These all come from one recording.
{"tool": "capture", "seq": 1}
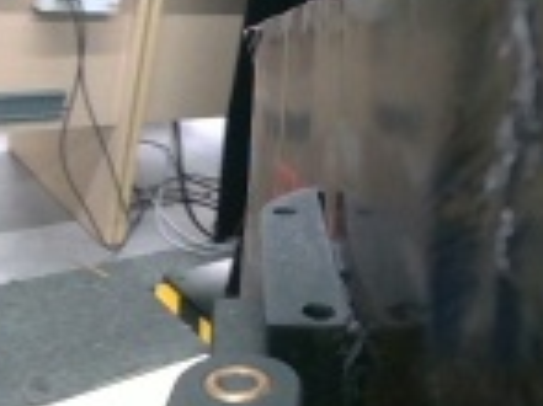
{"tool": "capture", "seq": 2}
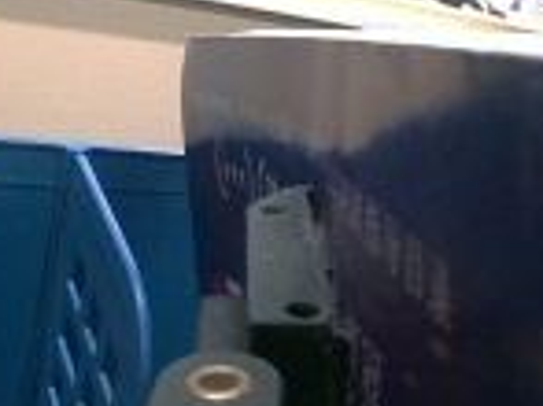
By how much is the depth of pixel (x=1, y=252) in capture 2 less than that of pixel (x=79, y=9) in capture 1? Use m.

1.37 meters.

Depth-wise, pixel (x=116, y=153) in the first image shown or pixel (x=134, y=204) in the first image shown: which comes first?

Pixel (x=116, y=153) in the first image shown.

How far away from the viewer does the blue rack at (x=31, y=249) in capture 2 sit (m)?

Approx. 0.23 meters.

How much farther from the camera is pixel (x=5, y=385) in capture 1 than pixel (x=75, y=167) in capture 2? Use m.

1.26 meters.

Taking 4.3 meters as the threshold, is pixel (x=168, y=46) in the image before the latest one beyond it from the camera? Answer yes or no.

No.

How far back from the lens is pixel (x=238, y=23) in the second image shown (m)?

Approx. 1.50 meters.

